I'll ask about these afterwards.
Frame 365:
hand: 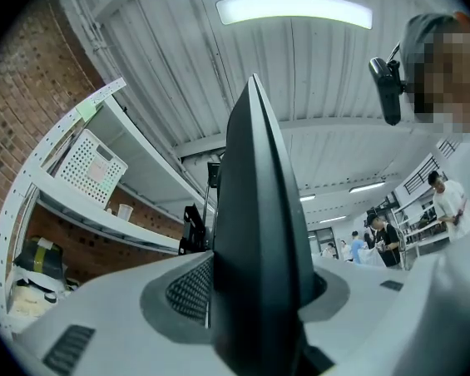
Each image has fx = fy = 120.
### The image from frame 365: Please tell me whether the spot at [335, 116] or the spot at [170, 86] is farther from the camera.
The spot at [335, 116].

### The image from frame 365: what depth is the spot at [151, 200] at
About 46.0 inches.

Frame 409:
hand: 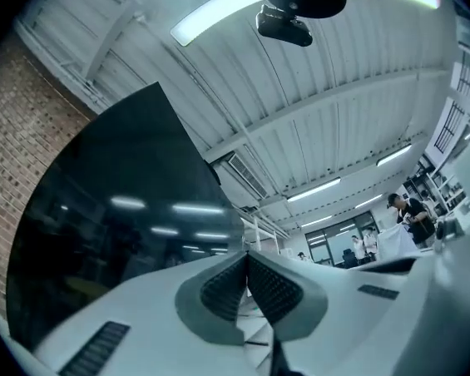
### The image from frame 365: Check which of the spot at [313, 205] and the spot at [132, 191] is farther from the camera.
The spot at [313, 205].

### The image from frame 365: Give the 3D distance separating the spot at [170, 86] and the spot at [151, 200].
About 49.6 inches.

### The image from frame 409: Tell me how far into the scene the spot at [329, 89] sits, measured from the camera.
About 41.7 inches.

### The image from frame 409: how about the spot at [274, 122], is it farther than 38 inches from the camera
Yes.

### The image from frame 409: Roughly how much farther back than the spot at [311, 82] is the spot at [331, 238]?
About 122.5 inches.

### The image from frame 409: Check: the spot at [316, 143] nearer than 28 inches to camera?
No.

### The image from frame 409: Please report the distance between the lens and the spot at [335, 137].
About 65.9 inches.

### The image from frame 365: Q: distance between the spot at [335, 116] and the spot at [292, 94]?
About 28.9 inches.

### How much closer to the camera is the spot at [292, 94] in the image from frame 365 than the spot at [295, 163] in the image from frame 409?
40.9 inches.

